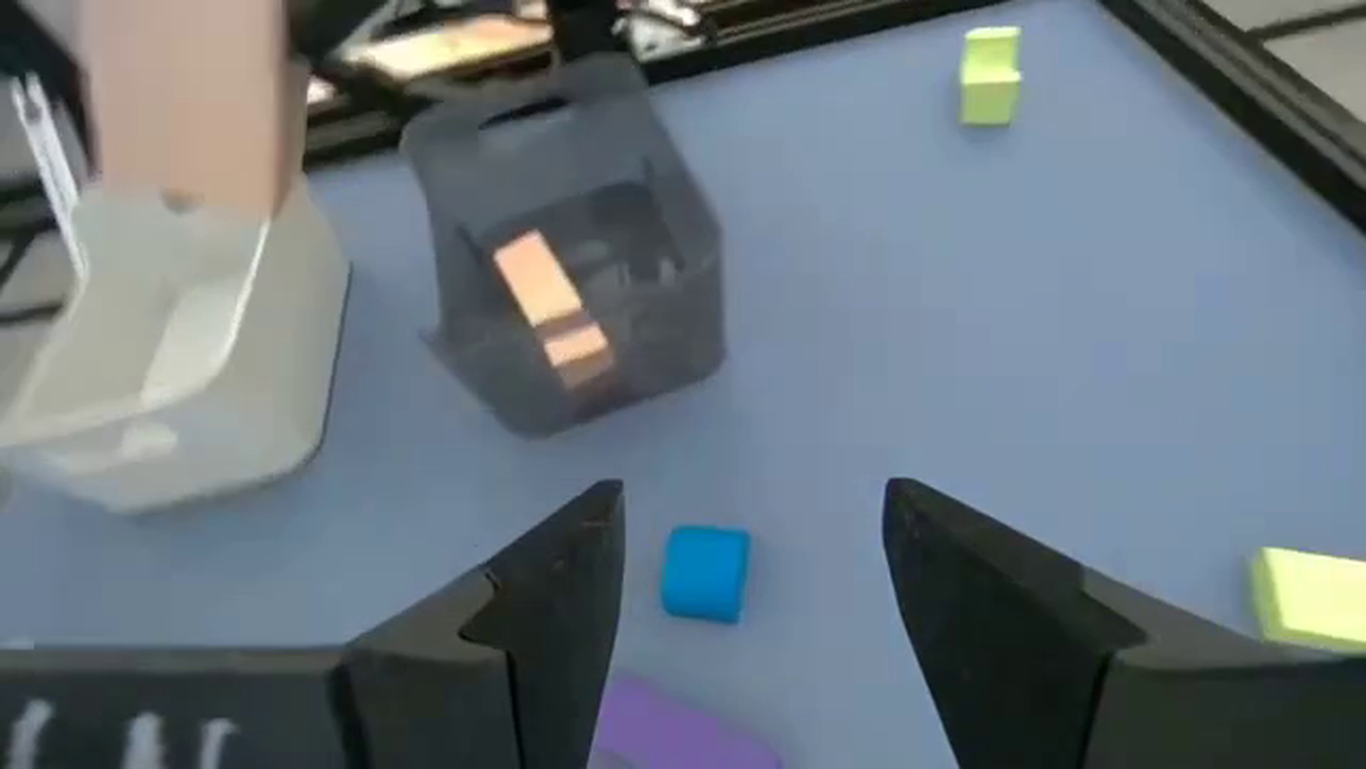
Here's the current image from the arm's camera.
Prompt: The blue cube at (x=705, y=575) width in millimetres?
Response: 32 mm

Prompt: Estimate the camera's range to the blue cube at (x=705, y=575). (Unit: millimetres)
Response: 273 mm

